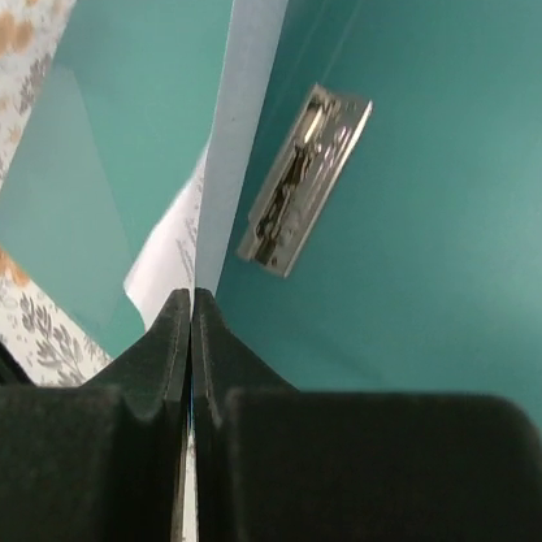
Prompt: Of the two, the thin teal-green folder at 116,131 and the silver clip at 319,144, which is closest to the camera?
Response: silver clip

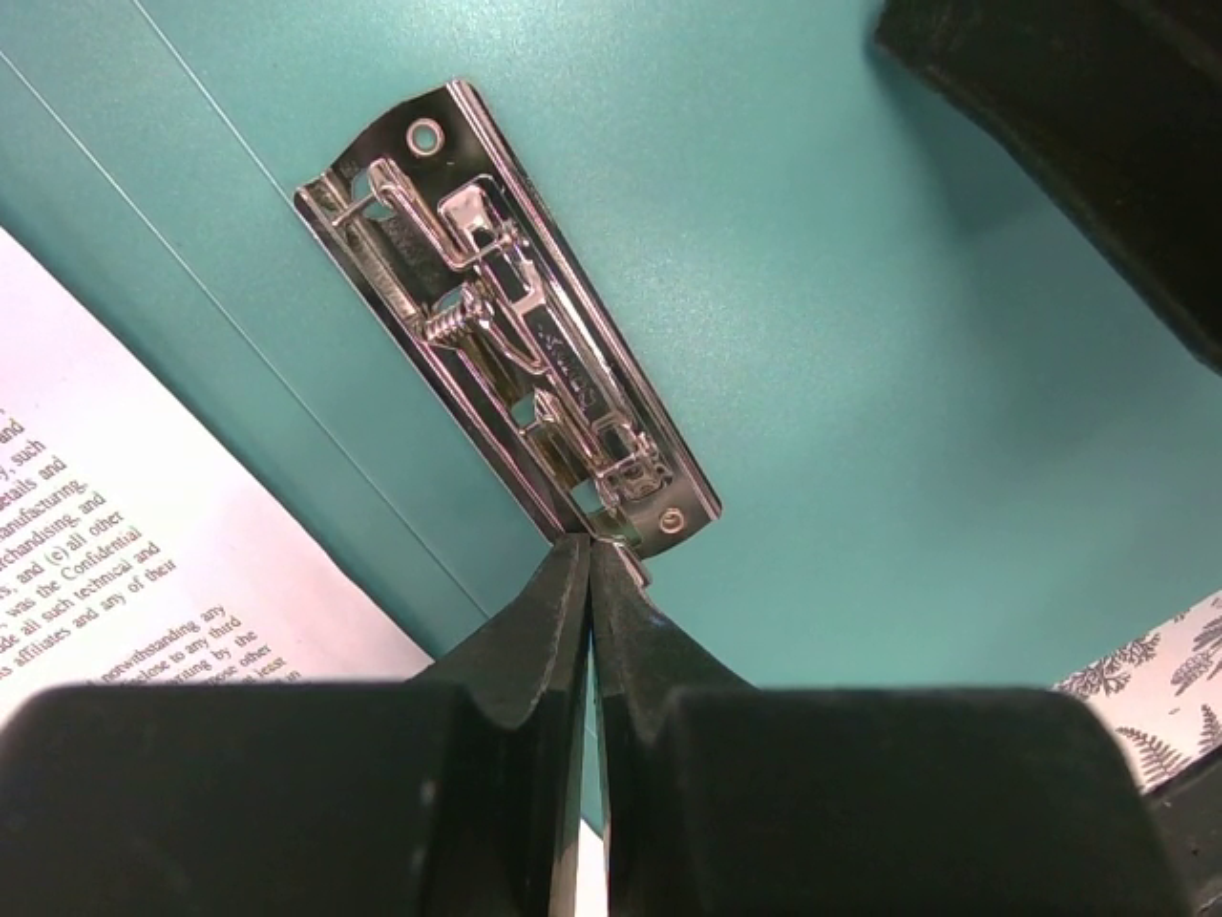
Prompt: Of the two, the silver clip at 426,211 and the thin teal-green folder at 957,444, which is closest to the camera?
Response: silver clip

